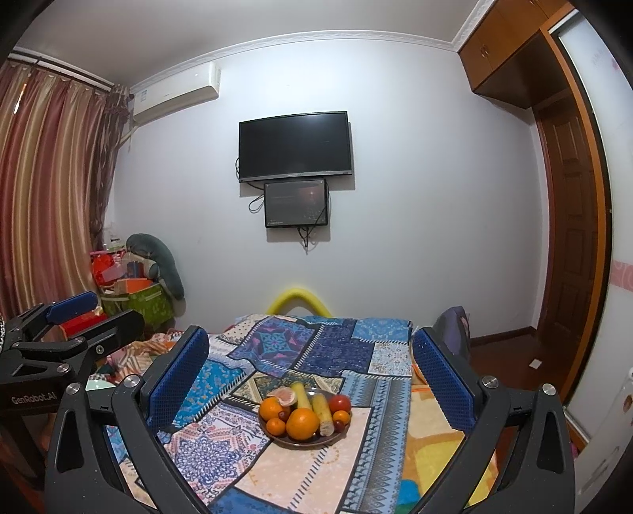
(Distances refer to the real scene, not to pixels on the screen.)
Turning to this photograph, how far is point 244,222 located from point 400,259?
41.12 inches

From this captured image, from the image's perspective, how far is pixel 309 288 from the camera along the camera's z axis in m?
1.60

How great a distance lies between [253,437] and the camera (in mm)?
384

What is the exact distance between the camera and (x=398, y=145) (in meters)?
1.39

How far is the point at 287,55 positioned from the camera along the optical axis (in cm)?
134.1

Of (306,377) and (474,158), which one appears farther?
(474,158)

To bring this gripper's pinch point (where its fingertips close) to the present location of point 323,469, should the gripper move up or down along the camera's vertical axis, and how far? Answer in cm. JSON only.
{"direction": "down", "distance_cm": 31.9}

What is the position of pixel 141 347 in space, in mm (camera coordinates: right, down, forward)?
(-795, 405, 912)

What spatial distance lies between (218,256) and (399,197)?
1.27m

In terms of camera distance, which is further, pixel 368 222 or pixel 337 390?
pixel 368 222

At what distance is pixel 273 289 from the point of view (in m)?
1.62

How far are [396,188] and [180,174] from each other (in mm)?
1534

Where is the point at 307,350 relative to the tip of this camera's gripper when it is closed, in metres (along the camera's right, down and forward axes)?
(-0.005, 0.241, 0.604)

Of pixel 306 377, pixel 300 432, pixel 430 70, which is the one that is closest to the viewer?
pixel 300 432

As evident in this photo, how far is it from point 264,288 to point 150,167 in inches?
54.30

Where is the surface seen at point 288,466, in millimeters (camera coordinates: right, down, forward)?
(-35, 355, 315)

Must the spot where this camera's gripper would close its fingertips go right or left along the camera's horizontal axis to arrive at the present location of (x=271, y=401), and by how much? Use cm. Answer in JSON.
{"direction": "left", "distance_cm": 7.6}

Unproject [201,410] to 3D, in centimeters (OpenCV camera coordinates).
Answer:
(-23.7, 32.7, 43.0)

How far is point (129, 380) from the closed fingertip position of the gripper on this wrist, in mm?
94

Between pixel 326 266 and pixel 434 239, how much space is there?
73.8cm

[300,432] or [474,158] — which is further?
[474,158]

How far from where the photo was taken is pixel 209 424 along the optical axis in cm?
40.7

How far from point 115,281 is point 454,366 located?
1869mm

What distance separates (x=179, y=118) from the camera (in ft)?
4.93

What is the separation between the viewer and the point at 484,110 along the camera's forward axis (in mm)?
1248

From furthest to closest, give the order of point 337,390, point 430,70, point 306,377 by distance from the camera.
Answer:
point 430,70, point 306,377, point 337,390

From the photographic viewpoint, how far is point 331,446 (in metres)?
0.36
